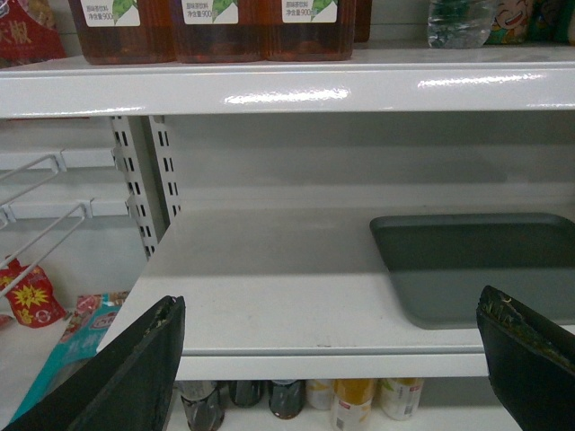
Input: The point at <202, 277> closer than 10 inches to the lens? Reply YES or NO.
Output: NO
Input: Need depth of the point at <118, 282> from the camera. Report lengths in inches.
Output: About 30.4 inches from the camera.
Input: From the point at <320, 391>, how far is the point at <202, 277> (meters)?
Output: My estimate is 0.276 meters.
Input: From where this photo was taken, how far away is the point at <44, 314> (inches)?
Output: I'd estimate 29.4 inches.
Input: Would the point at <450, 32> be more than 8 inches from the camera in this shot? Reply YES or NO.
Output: YES
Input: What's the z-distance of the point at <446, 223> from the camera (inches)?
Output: Estimated at 24.9 inches.
